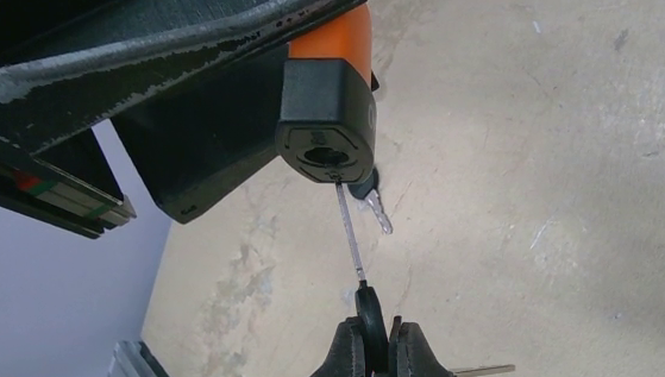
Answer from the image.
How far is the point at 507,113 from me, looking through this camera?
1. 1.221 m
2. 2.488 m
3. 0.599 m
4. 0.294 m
4.
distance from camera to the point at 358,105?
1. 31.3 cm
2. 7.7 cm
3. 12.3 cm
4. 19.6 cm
3.
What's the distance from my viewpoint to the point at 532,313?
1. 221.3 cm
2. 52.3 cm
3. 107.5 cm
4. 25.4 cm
4.
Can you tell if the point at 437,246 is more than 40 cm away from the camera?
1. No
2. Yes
1.
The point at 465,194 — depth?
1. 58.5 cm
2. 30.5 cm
2.
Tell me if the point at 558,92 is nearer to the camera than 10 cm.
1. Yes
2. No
2.
